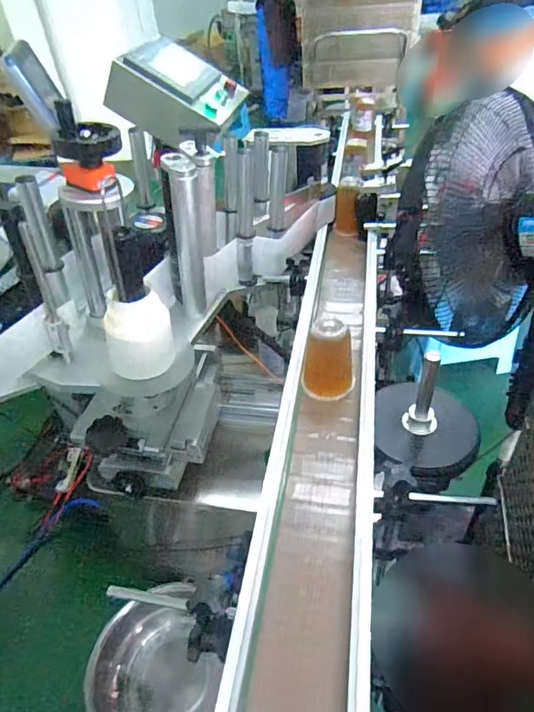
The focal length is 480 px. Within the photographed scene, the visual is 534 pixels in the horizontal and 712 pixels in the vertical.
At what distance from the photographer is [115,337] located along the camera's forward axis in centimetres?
70.8

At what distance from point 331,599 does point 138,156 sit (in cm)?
83.8

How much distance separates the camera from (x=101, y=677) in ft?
4.133

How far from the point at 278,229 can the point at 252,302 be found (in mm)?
448

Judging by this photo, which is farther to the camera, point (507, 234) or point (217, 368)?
point (217, 368)

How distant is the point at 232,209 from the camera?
995 mm

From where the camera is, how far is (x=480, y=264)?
852mm

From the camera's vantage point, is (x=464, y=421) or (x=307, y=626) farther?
(x=464, y=421)

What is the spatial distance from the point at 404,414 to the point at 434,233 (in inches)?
14.82

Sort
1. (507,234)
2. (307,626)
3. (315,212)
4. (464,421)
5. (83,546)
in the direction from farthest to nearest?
(83,546) → (315,212) → (507,234) → (464,421) → (307,626)

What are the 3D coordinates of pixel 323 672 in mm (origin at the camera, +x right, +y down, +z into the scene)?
(60, 332, 499)

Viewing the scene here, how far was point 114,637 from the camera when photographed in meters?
1.303

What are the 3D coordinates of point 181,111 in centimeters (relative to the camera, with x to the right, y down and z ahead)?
(-19.3, -54.9, 107.0)

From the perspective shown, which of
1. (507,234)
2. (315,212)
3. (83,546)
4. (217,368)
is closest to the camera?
(507,234)

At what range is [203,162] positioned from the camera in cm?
76.8

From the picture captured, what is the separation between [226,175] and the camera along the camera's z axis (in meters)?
0.944

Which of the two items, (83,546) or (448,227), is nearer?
(448,227)

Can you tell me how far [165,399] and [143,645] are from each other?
30.84 inches

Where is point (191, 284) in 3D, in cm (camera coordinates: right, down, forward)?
(-13.7, -13.0, 86.5)

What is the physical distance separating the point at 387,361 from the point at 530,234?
30.9cm

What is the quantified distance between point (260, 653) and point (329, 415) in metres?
0.348

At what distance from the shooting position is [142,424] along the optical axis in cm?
95.6

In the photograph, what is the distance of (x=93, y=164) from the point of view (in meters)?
0.695
